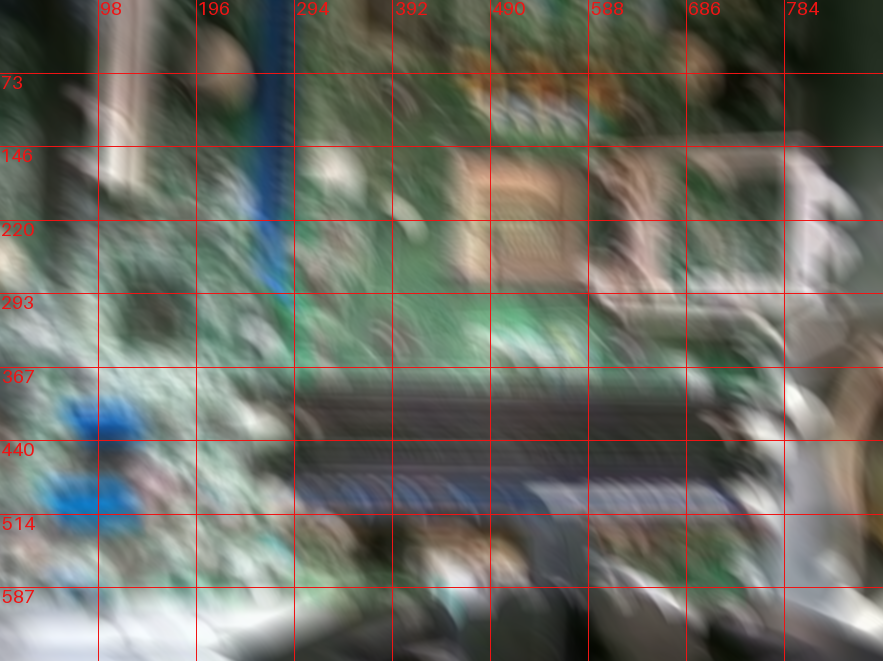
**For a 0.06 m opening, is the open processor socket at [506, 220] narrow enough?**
Yes

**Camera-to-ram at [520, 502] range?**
About 0.210 m

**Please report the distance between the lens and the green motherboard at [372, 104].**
About 0.224 m

